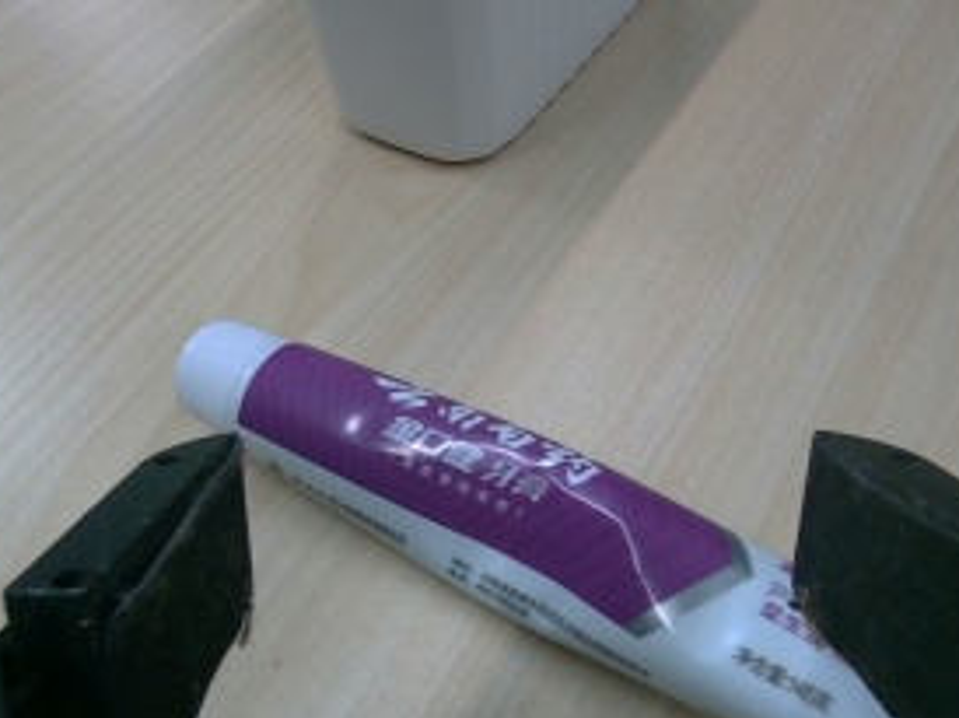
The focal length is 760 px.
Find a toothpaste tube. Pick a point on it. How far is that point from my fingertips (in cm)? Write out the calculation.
Where the fingertips would meet: at (530, 471), depth ~ 11.4 cm
Toothpaste tube: at (544, 534), depth ~ 15.3 cm
Forward = object depth - fingertip depth = 15.3 - 11.4 = 3.9 cm
Right of the fingertips ~ 0.6 cm
Down from the fingertips ~ 1.5 cm
Total distance = sqrt(forward**2 + right**2 + down**2) = sqrt(3.9**2 + 0.6**2 + 1.5**2) = 4.2 cm
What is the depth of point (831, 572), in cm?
9.2
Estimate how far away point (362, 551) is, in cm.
18.0
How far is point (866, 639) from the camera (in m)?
0.086
